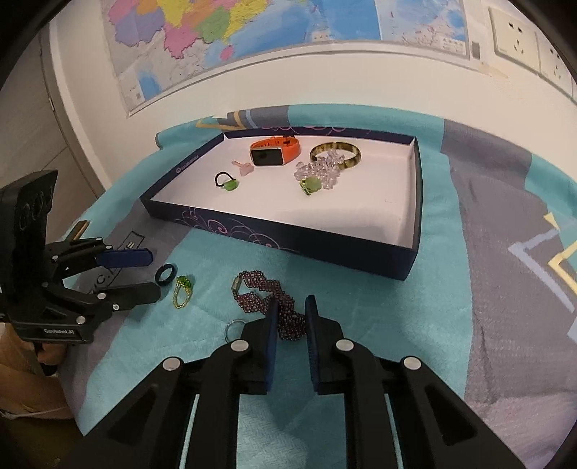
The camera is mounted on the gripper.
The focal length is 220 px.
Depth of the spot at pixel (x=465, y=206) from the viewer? Somewhere near 163 mm.
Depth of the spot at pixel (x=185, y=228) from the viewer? Somewhere near 215 mm.
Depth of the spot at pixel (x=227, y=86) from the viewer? Somewhere near 345 mm.
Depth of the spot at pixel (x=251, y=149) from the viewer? Somewhere near 254 mm.
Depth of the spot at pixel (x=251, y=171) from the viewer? Somewhere near 260 mm.
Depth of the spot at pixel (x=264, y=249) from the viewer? Somewhere near 175 mm.
